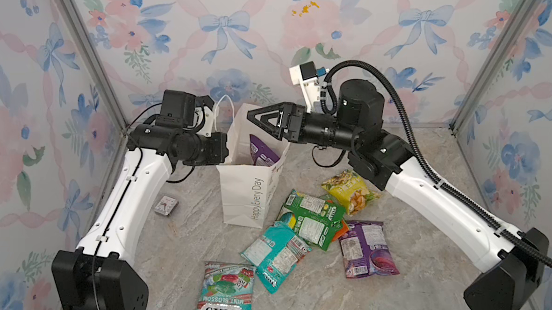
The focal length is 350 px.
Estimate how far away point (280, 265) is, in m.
0.882
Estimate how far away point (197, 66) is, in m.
1.090
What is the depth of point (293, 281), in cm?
88.8
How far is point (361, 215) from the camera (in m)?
1.005
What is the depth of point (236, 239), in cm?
95.8
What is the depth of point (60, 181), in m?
0.903
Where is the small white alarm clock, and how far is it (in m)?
(167, 205), 0.999 m
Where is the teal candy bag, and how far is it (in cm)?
(278, 252), 89.0 cm
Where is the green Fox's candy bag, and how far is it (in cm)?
(317, 219), 94.5 cm
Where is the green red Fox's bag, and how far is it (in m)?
(230, 286), 0.842 m
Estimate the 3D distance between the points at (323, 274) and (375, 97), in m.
0.532
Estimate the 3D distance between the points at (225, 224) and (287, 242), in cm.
18.7
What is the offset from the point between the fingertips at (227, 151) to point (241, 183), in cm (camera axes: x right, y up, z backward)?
3.4, -7.5, 0.8
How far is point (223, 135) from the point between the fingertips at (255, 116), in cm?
9.3
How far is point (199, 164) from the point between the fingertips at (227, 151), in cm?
10.4
